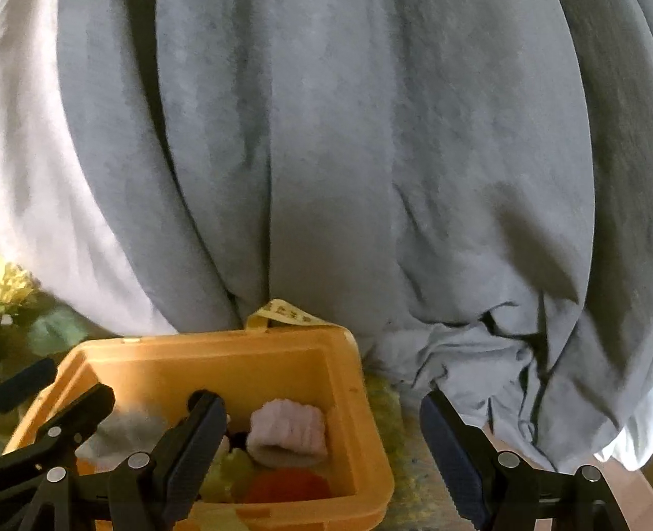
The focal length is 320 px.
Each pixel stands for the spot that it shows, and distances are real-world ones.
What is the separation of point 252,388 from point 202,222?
168 mm

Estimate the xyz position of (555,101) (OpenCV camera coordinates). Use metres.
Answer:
(0.178, -0.137, 0.176)

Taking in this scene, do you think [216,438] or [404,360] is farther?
[404,360]

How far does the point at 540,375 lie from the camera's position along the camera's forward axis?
0.31 m

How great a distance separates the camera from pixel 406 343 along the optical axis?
1.246 feet

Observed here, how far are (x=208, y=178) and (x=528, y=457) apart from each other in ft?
1.49

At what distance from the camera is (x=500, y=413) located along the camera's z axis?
1.046 feet

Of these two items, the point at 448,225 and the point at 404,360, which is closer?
the point at 448,225

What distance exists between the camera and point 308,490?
0.20 m

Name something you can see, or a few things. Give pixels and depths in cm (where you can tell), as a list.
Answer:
- grey sock (122,434)
- orange plastic bin (368,439): 16.9 cm
- yellow tag (286,316): 27.7 cm
- pale round table (651,521)
- rolled pink sock (286,434): 26.1 cm

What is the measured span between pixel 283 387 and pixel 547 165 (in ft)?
1.04

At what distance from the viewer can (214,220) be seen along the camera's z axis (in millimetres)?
278

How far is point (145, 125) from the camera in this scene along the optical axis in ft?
0.72

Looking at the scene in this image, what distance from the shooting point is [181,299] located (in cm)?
30.1

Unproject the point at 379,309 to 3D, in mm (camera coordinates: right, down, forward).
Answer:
(57, 47, 334)

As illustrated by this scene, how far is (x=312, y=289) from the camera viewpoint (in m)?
0.30

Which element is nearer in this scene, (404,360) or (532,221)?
(532,221)

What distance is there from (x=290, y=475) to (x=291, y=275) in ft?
0.58
